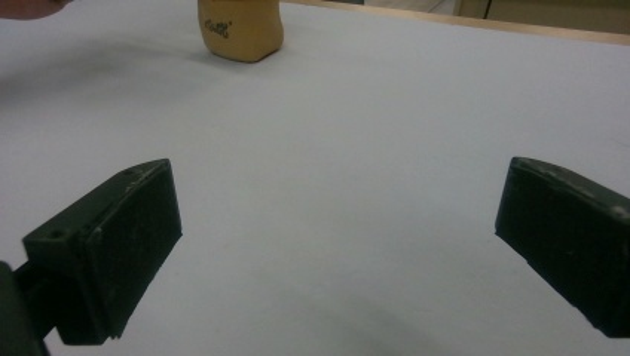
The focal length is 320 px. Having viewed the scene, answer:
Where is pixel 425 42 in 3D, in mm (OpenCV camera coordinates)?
(115, -140, 332)

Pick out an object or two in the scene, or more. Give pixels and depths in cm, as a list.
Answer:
- cup [239, 28]: 29.9 cm

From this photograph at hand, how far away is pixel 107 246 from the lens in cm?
6.0

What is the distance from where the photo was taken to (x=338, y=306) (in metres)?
0.135

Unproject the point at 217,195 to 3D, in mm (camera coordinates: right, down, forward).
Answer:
(-57, 10, 189)

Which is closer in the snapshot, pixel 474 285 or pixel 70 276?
pixel 70 276

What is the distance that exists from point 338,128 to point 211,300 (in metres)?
0.139

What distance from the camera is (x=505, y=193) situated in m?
0.084

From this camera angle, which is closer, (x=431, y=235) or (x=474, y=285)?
(x=474, y=285)

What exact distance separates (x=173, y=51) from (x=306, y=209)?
0.284 meters

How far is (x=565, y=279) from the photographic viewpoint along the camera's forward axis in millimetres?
71

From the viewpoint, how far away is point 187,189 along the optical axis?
194mm

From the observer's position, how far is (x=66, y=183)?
206 millimetres

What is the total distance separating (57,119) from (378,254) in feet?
0.917

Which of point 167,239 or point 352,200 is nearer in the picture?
point 167,239

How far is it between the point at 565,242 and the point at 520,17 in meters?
1.574

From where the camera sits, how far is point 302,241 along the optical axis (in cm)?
16.1

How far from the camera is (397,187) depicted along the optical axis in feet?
0.598
